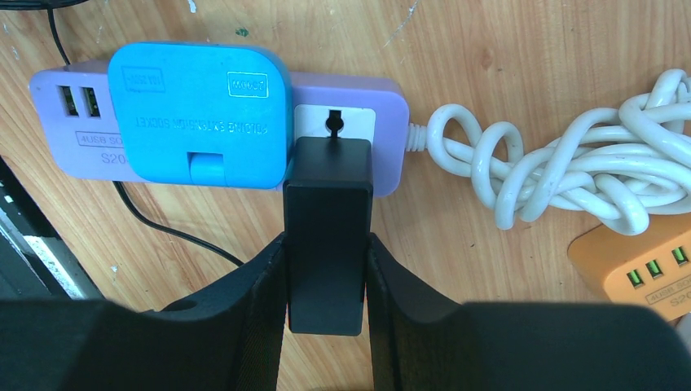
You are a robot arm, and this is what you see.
Q1. Seen from the camera, which is farther off, the point at (50, 185) or the point at (275, 274)?
A1. point at (50, 185)

Q2. quick q: the point at (174, 72) under 8 centimetres from the cam? Write 1 for yes and 0 for no.
A2. 0

Q3. Measure the point at (54, 253) to the point at (50, 185), straight line. (in centimeters) Leave out the unit.
A3. 4.9

Q4. depth of the point at (595, 300)
(in centimeters) Leave out the unit.
A4. 21.6

Q5. Let me check the distance from the point at (595, 300) to the point at (275, 274). (in centimeters) Leave out the unit.
A5. 21.2

Q6. Compared with the point at (54, 253), is the point at (354, 195) closer to the camera? Write 1 for yes and 0 for no.
A6. 1

Q7. Can you tell how far the point at (59, 50) is from the camera in centimeters? Leave out the unit.
A7. 16.9

